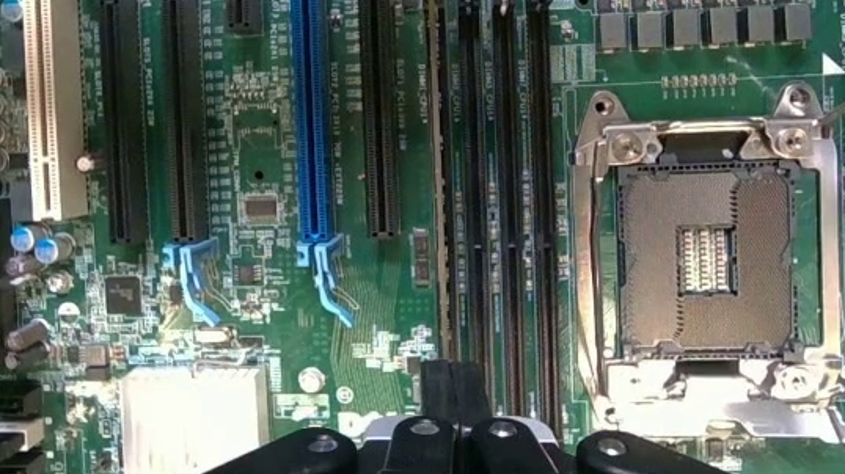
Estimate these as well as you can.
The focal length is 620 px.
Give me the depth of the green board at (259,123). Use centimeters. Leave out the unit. 19.6
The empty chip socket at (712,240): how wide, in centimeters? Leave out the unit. 4.9
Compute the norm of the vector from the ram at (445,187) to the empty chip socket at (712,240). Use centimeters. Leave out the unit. 8.1
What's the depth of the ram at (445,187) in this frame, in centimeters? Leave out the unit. 18.9
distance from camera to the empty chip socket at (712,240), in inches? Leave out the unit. 7.2
